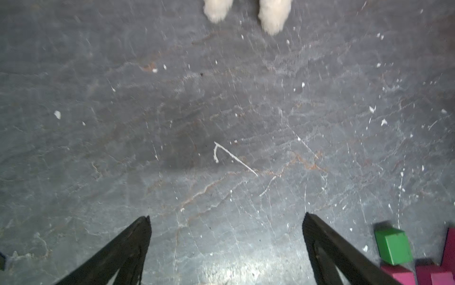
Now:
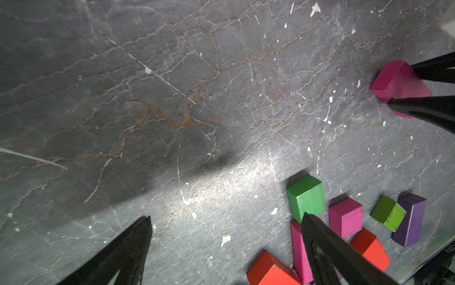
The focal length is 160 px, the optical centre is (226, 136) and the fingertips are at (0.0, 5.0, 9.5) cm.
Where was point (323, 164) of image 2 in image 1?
[403, 222]
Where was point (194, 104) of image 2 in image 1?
[317, 158]
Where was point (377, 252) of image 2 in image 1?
out of view
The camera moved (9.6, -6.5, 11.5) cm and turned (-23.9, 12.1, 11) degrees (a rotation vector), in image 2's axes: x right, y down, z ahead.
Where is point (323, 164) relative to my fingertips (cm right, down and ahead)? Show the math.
Match in image 1: (403, 222)
Lens distortion: small, but non-square pixels can throw off triangulation
Estimated depth ≈ 16.3 cm
Right of the camera ≈ 9.9 cm
Down from the camera ≈ 2.7 cm
Offset = (right, down, depth) − fingertips = (9.9, 2.7, 16.3) − (0.0, 5.0, 9.5) = (9.9, -2.3, 6.8) cm
Would the fingertips close on that exact spot? no
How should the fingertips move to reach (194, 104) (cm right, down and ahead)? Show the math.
Match in image 1: (317, 158)
Lens distortion: small
Without the rotation = (317, 158) rotated by (23.9, -12.1, -11) degrees = (276, 77)
Parallax in x = 276 − 194 = 82 px
Pixels from centre = 276 − 226 = 50 px
Depth = (focal length × move right − pixels from centre × move ahead) ÷ parallax = (160 × 9.6 − 50 × 11.5) ÷ 82 = (1536 − 575) ÷ 82 = 961 ÷ 82 = 11.7 cm
Right of the camera ≈ -2.4 cm
Down from the camera ≈ -2.2 cm
Offset = (right, down, depth) − fingertips = (-2.4, -2.2, 11.7) − (0.0, 5.0, 9.5) = (-2.4, -7.2, 2.2) cm
Would the fingertips close on that exact spot? no
